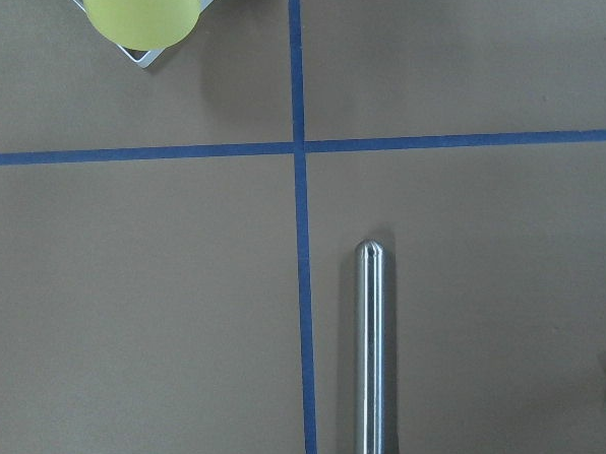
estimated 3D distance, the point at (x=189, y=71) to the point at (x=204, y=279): 174 millimeters
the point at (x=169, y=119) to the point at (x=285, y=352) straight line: 217 millimeters
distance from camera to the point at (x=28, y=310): 398 millimeters
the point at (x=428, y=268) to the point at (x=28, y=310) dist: 334 millimeters
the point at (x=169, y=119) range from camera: 396 millimeters
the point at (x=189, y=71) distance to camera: 395 millimeters
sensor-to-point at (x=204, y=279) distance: 394 millimeters
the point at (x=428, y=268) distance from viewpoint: 389 millimeters
